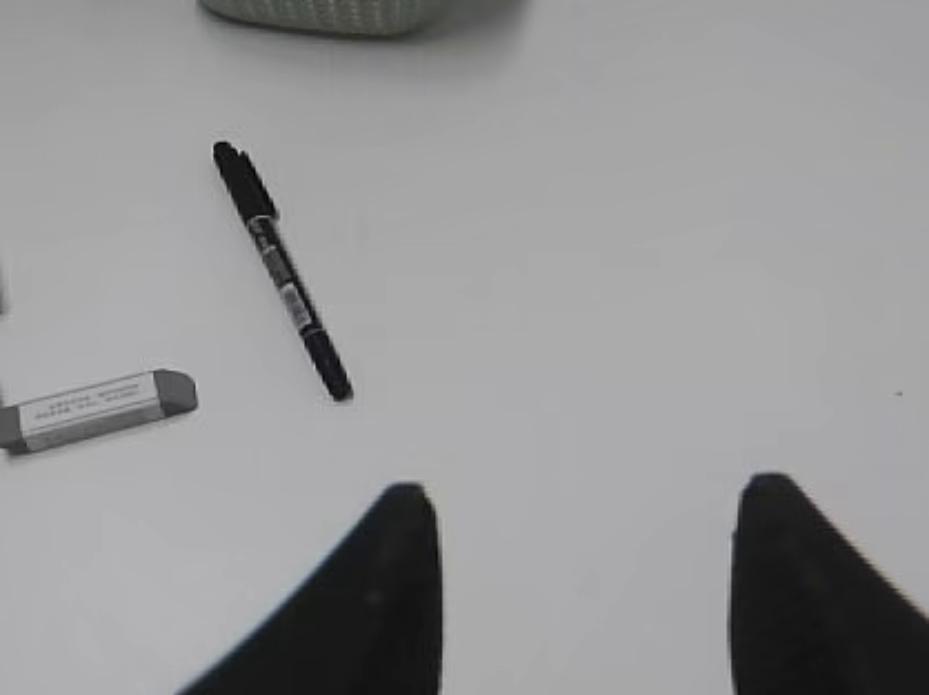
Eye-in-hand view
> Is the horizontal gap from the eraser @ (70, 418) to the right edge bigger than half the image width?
yes
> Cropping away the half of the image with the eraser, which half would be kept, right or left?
right
